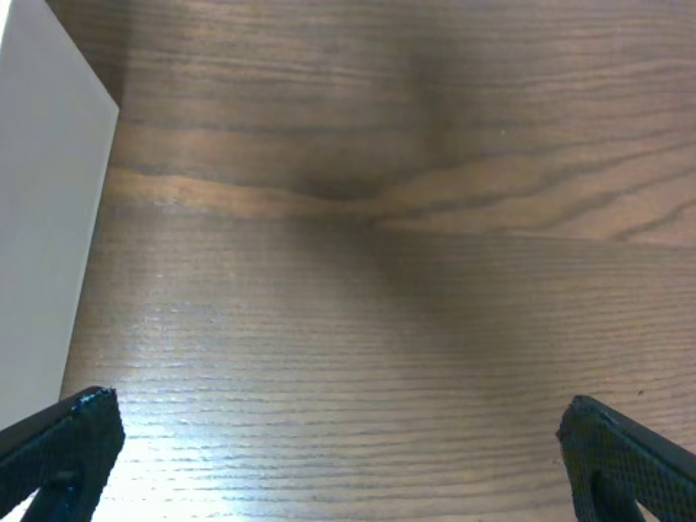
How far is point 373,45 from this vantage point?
26.5cm

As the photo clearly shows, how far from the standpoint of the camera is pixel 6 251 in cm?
15.0

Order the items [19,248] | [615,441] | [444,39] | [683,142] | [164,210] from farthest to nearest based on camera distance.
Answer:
[683,142]
[444,39]
[164,210]
[19,248]
[615,441]

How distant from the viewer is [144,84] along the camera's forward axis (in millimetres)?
239

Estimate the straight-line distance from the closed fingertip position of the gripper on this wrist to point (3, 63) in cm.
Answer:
14.0

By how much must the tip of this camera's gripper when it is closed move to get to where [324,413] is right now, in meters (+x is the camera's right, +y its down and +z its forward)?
(-0.009, 0.042, 0.142)

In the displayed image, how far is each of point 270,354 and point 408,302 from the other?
0.252ft

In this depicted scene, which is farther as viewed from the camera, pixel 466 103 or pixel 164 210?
pixel 466 103

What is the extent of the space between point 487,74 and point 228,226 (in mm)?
174

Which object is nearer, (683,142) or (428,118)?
(428,118)

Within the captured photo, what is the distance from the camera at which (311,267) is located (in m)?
0.244

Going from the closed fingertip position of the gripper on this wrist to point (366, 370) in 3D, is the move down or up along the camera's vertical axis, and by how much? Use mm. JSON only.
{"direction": "down", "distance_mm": 22}

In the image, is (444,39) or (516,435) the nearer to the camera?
(516,435)

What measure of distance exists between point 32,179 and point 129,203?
0.071m

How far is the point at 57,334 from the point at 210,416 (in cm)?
7.9

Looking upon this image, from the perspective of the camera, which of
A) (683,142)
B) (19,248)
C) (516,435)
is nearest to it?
(19,248)

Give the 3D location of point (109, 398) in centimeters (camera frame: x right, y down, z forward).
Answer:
(-4.8, 2.8, 9.3)

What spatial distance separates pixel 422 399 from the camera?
24.7 centimetres

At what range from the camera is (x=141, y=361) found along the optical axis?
0.223m

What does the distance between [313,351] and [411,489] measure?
8.6 cm

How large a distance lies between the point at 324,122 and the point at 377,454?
17.6 centimetres

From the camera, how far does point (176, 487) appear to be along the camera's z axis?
0.720 feet

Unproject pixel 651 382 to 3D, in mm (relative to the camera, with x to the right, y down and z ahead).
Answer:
(174, 69, 272)

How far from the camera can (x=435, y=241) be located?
0.847ft

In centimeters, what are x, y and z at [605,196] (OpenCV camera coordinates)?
(15.2, -3.8, 28.1)

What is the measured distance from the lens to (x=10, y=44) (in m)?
0.136

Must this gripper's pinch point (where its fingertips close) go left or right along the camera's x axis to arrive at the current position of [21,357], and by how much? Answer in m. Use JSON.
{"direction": "left", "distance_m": 0.119}
